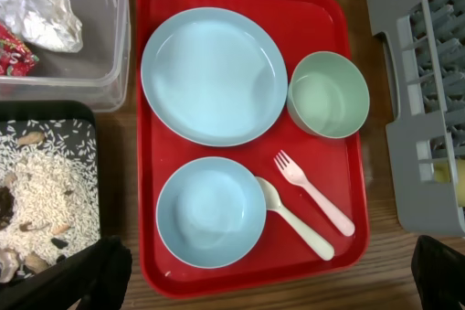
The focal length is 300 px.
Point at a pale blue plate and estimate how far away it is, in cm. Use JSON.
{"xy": [215, 76], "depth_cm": 39.3}
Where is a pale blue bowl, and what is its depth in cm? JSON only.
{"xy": [211, 200], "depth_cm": 36.7}
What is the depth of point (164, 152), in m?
0.361
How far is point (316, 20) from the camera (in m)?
0.461
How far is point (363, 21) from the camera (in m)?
0.493
